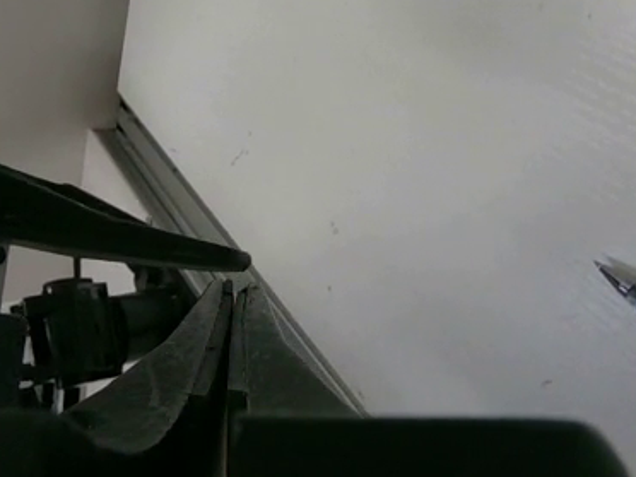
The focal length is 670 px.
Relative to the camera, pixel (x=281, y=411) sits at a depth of 7.8 cm.
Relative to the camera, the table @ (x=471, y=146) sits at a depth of 33.7 cm.
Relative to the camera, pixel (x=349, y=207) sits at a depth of 41.8 cm.
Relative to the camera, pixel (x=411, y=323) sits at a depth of 38.6 cm.
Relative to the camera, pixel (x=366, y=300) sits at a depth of 41.5 cm.
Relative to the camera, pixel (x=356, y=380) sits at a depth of 43.0 cm.
